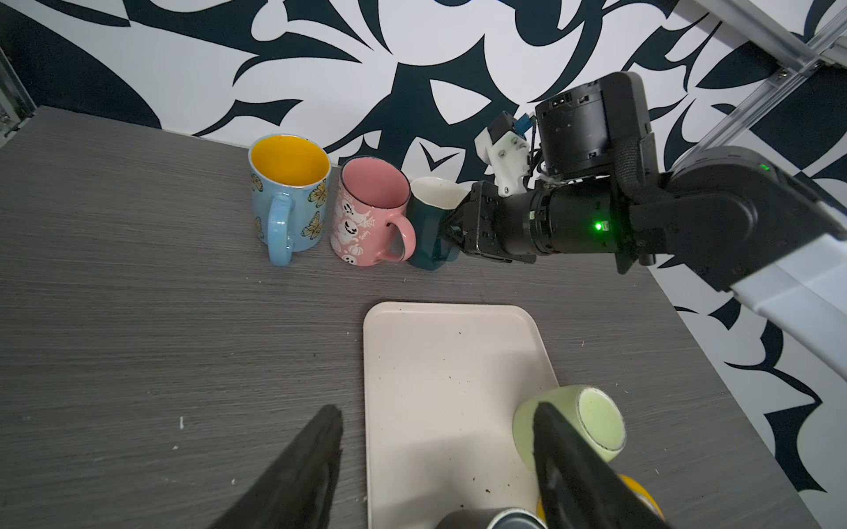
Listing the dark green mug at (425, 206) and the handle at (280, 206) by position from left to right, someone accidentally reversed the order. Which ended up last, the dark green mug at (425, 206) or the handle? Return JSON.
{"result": "the handle"}
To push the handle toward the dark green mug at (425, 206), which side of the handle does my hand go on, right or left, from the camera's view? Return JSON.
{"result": "left"}
